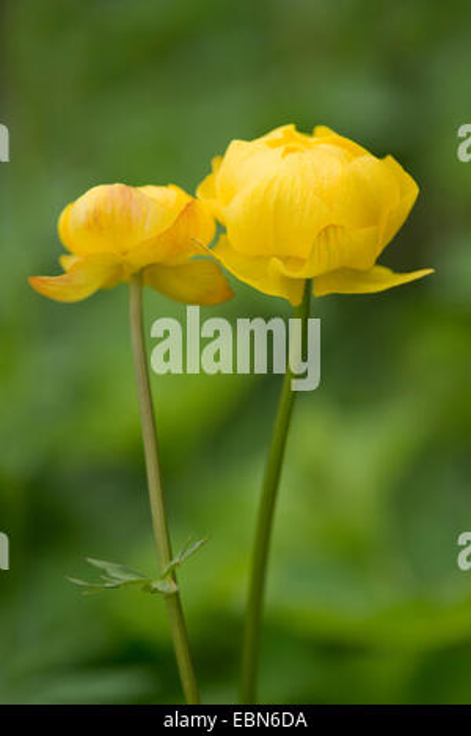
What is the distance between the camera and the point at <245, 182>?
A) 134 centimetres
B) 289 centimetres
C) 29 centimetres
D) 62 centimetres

C

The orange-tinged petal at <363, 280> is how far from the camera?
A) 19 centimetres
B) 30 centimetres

B

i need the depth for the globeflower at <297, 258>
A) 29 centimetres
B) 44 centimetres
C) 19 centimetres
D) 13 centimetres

A

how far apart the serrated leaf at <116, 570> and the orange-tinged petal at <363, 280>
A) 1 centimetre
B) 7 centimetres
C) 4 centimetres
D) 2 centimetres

B

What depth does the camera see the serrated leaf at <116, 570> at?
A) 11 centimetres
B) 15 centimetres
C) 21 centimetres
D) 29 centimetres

D

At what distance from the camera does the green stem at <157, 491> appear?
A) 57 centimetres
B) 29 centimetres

B

